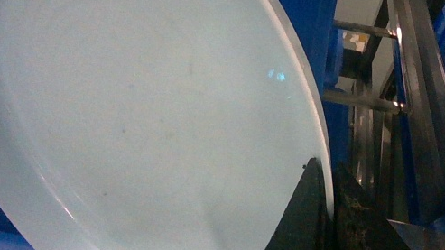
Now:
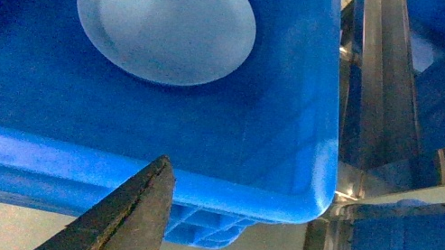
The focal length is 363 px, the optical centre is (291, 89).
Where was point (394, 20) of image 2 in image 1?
[431, 60]
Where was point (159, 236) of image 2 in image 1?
on the gripper
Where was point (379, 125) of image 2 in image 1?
[436, 172]
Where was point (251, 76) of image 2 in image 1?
hidden
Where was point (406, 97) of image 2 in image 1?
out of view
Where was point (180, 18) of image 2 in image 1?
hidden
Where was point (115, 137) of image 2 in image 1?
hidden
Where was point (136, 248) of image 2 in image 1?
on the gripper
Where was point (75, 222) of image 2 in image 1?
on the gripper
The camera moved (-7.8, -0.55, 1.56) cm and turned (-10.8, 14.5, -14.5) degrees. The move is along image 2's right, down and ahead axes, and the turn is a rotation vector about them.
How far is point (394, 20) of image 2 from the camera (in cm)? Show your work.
Same point in image 1: (431, 60)
Lens distortion: small
Without the rotation = (431, 60) rotated by (10.8, -14.5, 14.5) degrees = (347, 18)
Parallax in x = 347 - 394 = -47 px
Pixels from centre = 347 - 291 = 56 px
Depth = (focal length * move right - pixels from centre * move ahead) / parallax = (363 * (-7.8) - 56 * 1.56) / (-47) = (-2831.4 - 87.36) / (-47) = -2918.76 / (-47) = 62.1 cm
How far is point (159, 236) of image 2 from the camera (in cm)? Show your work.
Same point in image 1: it moves with the camera, so can't triangulate
Depth: about 9.1 cm
